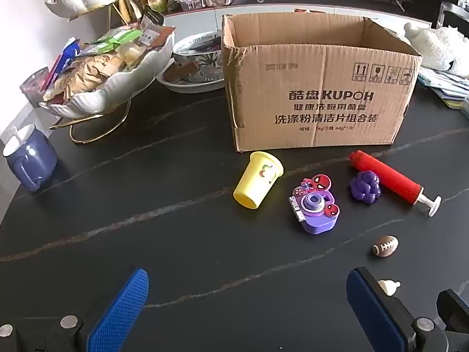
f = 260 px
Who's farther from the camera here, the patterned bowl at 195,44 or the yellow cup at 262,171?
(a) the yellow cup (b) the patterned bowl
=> (b) the patterned bowl
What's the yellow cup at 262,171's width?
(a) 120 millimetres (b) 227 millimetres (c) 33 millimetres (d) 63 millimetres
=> (c) 33 millimetres
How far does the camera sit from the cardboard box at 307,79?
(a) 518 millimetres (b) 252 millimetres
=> (b) 252 millimetres
